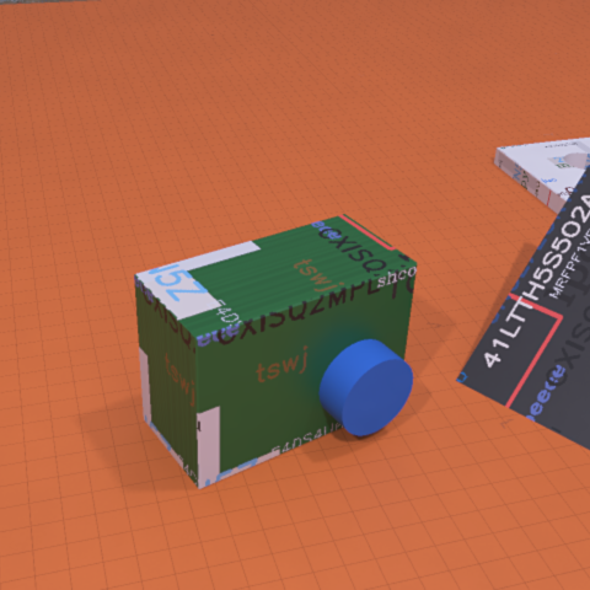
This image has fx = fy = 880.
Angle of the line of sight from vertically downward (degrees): 57
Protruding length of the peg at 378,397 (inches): 0.5
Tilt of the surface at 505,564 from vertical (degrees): 90
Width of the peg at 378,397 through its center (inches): 1.1
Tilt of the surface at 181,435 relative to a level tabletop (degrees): 90
